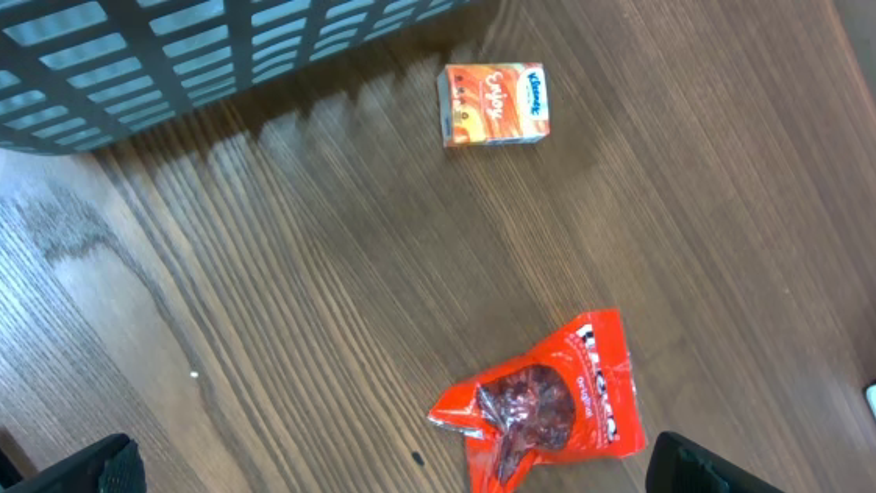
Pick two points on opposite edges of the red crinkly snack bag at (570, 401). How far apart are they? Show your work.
Real span ≈ 13.5 cm
Opposite edges: (468, 449), (629, 374)
Span in the image = √((629 - 468)² + (449 - 374)²) = 178 px
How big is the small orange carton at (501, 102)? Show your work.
Real span ≈ 7.7 cm
Opposite edges: (441, 105), (547, 101)
Span in the image = √((547 - 441)² + (105 - 101)²) = 106 px
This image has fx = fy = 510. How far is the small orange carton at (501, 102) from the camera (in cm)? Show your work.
Distance from the camera = focal length · real span / span in the image = 510 · 7.7 / 106 = 37.0 cm
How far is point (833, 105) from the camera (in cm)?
44.9
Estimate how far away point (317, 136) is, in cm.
35.1
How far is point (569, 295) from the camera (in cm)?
39.4
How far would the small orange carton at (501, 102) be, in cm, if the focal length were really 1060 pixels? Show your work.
Distance from the camera = focal length · real span / span in the image = 1060 · 7.7 / 106 = 77.0 cm
